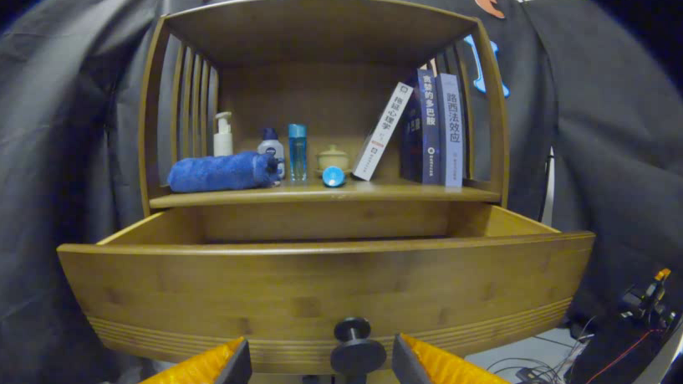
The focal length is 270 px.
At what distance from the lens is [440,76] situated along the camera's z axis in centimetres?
46.6

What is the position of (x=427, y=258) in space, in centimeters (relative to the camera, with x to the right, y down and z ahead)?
(5.6, 4.7, 16.6)

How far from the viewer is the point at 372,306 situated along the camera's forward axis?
0.165m

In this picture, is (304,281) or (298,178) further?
(298,178)

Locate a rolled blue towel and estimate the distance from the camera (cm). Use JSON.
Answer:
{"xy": [221, 172], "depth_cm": 37.7}

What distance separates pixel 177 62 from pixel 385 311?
0.541m

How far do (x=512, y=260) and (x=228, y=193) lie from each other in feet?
1.114

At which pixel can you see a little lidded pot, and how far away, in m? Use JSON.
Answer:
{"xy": [334, 157], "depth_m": 0.591}

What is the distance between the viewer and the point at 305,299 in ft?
0.522

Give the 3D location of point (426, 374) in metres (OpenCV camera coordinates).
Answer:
(0.039, 0.086, 0.088)

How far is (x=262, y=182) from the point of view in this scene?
1.314 ft

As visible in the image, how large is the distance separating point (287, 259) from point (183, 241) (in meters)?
0.296

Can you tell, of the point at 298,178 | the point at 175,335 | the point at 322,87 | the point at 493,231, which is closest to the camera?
the point at 175,335

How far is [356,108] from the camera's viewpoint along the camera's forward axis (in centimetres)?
70.0

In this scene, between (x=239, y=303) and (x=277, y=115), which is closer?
(x=239, y=303)

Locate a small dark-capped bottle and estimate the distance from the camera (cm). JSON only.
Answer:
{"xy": [271, 146], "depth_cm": 59.9}

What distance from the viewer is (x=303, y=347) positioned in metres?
0.163

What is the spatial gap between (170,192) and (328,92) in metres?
0.488

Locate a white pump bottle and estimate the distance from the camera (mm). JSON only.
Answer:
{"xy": [222, 135], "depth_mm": 550}

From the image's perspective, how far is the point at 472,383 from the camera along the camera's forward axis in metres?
0.074

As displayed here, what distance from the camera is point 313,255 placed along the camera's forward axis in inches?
6.14

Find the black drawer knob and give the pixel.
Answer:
(357, 350)

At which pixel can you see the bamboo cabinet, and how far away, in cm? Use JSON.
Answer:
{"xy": [324, 94], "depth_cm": 68.4}
